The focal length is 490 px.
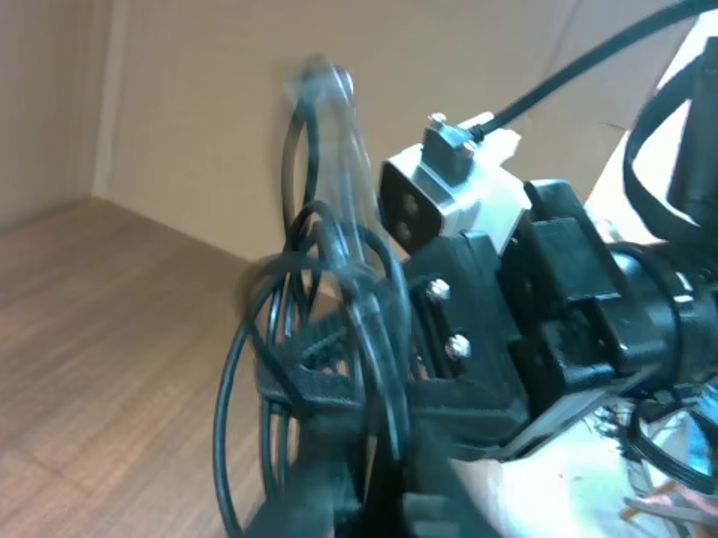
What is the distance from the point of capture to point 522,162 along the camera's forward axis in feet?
2.331

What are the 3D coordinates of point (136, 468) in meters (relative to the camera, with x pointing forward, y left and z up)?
(0.482, 0.218, -0.196)

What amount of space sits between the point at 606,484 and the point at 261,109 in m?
1.957

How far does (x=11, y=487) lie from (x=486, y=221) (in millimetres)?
477

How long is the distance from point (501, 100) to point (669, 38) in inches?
8.64

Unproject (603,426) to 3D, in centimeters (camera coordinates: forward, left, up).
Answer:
(225.0, -116.8, -75.3)

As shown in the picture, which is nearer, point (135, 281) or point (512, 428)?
point (512, 428)

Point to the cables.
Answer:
(292, 284)

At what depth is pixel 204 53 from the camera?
760 mm

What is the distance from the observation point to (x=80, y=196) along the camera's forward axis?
87.1cm

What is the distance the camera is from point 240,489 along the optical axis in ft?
1.633

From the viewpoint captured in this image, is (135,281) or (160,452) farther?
(135,281)

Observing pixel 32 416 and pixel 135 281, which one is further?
pixel 135 281

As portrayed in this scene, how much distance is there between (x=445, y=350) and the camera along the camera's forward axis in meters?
0.152

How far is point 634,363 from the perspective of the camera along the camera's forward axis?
12.9cm

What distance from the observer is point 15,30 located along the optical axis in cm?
63.5

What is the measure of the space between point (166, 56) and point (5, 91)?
227mm

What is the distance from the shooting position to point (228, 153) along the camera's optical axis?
2.686 ft
